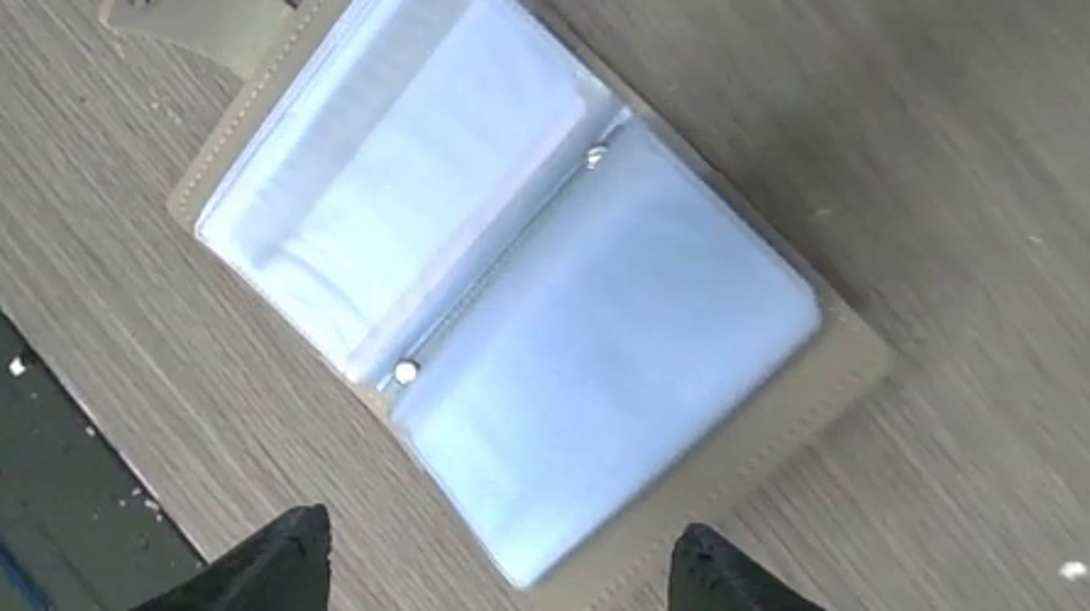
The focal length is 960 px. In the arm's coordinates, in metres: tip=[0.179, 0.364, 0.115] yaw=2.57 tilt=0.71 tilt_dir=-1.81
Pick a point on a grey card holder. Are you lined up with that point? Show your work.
Grey card holder: at (582, 333)
Going straight down, the gripper lands at: (585, 440)
Offset right in the image ≈ -0.002 m
Offset up in the image ≈ 0.024 m
Image right, in the arm's axes = (cos(yaw), sin(yaw)) = (cos(2.57), sin(2.57)) = (-0.841, 0.541)
Image up, in the arm's axes = (-sin(yaw), cos(yaw)) = (-0.541, -0.841)
Move = offset right × image right + offset up × image up = -0.002 × (-0.841, 0.541) + 0.024 × (-0.541, -0.841) = (-0.011, -0.021) m
Goal = tip + move = (0.179, 0.364) + (-0.011, -0.021) = (0.168, 0.343) m
Length of the move = √((-0.011)² + (-0.021)²) = 0.024 m
Lined up (within 0.02 m)? 0.024 ≥ 0.02, so no
